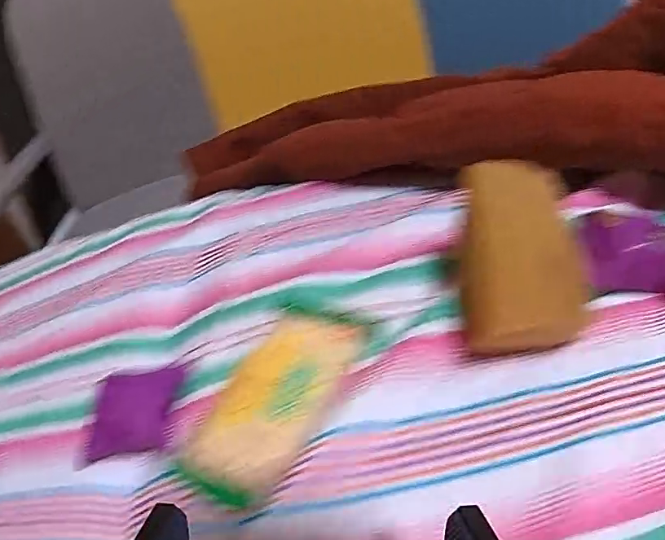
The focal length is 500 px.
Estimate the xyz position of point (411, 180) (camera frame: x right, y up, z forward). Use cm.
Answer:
(5.4, 6.3, 34.3)

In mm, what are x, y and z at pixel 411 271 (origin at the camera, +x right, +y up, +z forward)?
(44, 0, 277)

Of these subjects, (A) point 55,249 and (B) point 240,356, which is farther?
(A) point 55,249

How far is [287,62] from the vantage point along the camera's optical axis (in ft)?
2.652

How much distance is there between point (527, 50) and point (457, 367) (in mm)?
737

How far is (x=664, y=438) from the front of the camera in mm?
172

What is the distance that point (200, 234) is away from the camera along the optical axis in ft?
1.183

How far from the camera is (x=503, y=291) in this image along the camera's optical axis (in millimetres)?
200

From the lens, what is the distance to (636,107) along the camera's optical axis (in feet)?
0.775

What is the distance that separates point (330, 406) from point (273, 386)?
2.7cm

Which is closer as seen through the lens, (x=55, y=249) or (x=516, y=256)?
(x=516, y=256)

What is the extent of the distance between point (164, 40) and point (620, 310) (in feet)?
2.751

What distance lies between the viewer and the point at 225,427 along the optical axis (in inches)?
7.95

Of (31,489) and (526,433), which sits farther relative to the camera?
(31,489)

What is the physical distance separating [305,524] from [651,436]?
0.504 feet

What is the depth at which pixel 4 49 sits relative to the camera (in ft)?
2.846

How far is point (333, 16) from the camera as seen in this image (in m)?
0.760

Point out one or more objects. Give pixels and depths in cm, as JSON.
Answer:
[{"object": "snack packet", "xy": [277, 406], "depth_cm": 20.5}, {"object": "sponge block", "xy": [517, 267], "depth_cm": 20.2}]
